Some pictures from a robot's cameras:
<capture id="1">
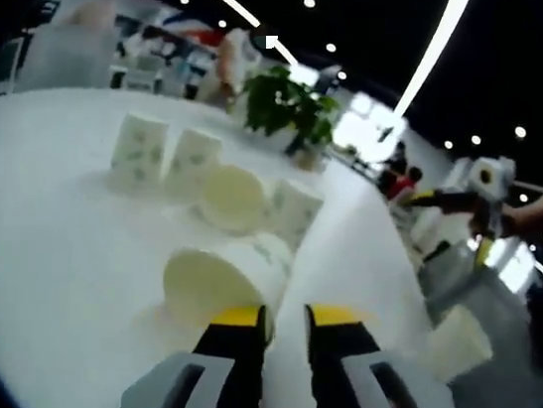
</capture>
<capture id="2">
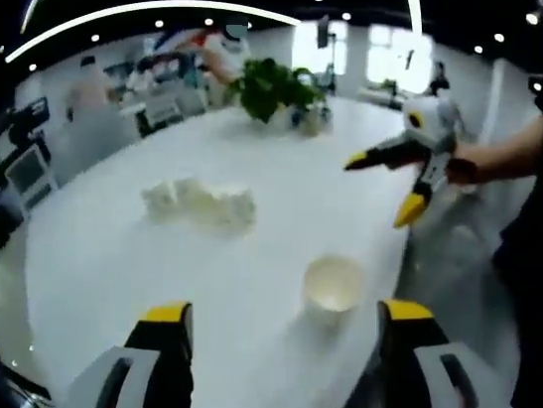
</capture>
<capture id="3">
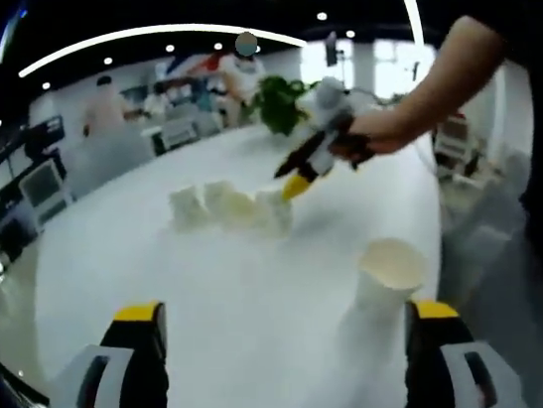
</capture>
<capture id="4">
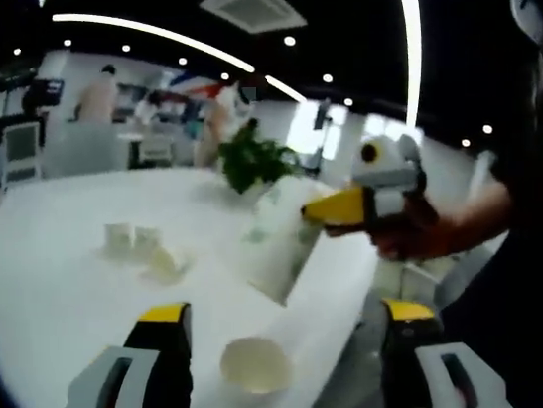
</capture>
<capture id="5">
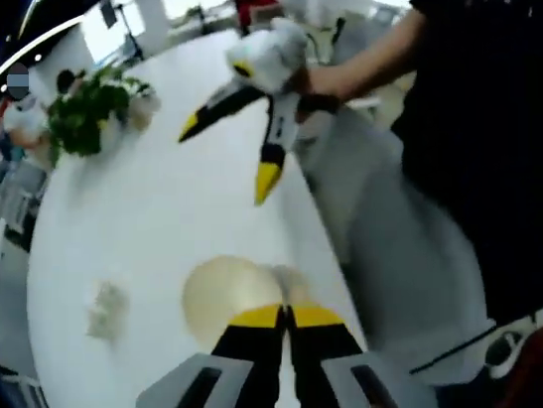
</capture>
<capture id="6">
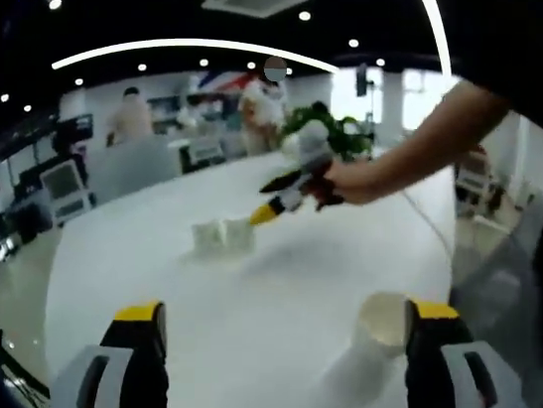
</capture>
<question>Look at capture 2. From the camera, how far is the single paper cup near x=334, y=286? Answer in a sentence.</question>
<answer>The camera is 199 millimeters from the single paper cup near x=334, y=286.</answer>
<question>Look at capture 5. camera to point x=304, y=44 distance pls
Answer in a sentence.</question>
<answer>It's about 160 millimeters away.</answer>
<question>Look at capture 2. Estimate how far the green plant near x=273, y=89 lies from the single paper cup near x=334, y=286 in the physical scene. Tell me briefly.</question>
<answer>Close to 685 millimeters.</answer>
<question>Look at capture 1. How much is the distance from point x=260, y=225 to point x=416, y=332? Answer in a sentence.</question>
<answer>They're about 282 millimeters apart.</answer>
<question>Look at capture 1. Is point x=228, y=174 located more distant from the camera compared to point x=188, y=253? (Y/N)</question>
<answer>Y</answer>
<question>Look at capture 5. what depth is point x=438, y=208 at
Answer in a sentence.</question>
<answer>The depth is 188 millimeters.</answer>
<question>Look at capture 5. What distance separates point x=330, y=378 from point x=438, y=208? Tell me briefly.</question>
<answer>About 229 millimeters.</answer>
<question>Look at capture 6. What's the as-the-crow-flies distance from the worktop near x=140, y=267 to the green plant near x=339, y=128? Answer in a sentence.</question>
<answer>My estimate is 770 millimeters.</answer>
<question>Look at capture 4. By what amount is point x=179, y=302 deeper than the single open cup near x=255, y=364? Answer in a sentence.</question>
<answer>The gap is 153 millimeters.</answer>
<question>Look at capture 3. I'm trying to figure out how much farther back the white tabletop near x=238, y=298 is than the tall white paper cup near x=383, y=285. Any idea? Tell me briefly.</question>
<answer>Something like 108 millimeters.</answer>
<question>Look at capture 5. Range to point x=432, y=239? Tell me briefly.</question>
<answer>Somewhere near 194 millimeters.</answer>
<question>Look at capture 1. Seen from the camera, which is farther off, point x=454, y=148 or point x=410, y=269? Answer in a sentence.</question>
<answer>Point x=454, y=148 is farther.</answer>
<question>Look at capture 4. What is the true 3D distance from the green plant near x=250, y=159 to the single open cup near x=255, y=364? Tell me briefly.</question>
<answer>approx 675 millimeters</answer>
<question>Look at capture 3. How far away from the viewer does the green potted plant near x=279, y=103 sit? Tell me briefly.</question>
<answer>Roughly 721 millimeters from the viewpoint.</answer>
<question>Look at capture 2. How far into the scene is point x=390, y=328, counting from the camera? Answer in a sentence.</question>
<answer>I'd estimate 73 millimeters.</answer>
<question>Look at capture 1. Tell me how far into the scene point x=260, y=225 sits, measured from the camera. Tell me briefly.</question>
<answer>Looks like 219 millimeters.</answer>
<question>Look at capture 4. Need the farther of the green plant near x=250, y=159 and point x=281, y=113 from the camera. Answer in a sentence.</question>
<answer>Point x=281, y=113 is further away.</answer>
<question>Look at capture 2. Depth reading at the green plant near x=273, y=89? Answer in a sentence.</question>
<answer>Its depth is about 674 millimeters.</answer>
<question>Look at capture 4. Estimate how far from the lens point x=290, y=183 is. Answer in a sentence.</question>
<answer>The depth is 155 millimeters.</answer>
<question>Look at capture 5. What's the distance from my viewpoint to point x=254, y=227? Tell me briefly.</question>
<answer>Estimated at 366 millimeters.</answer>
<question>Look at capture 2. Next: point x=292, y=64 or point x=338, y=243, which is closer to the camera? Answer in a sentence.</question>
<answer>It looks like point x=338, y=243 is nearer.</answer>
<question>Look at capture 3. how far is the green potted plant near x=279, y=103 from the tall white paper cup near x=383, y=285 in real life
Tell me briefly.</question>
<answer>Around 721 millimeters, point to point.</answer>
